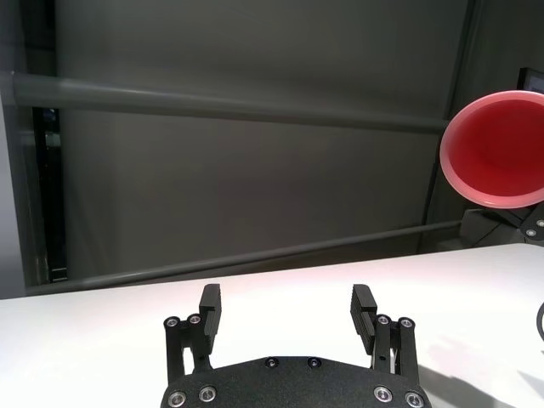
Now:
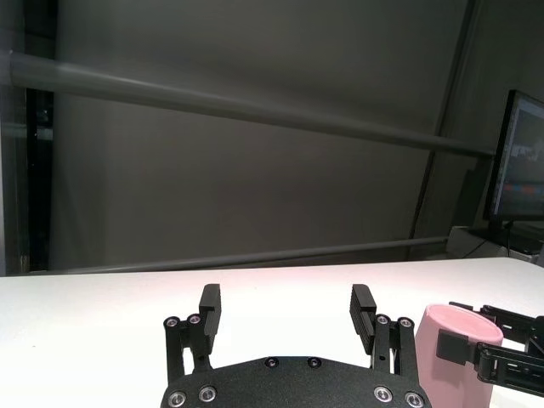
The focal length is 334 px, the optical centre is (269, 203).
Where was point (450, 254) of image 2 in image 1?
[463, 239]
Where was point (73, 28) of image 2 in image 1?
[72, 39]
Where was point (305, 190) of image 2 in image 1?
[313, 183]
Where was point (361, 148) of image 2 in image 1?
[368, 136]
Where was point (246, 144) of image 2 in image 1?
[251, 141]
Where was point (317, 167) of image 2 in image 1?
[324, 158]
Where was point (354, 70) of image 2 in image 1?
[358, 57]
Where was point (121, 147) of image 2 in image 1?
[127, 154]
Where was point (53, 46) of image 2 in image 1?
[54, 58]
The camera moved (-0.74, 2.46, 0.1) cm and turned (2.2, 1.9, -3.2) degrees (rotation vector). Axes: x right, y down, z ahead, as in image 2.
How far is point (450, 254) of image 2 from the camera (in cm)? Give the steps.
Match in image 1: (463, 239)
Lens distortion: small
Corrected for the turn = (463, 239) rotated by (-2.2, -1.9, 3.2) degrees = (447, 262)
Shift in y = 262 − 254 = 8 px, too small to triangulate
Depth by eye ≈ 121.7 cm
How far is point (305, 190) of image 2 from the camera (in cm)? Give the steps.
Match in image 1: (313, 183)
Lens distortion: small
Corrected for the turn = (313, 183) rotated by (-2.2, -1.9, 3.2) degrees = (302, 198)
Shift in y = 198 − 190 = 8 px, too small to triangulate
Depth by eye ≈ 108.5 cm
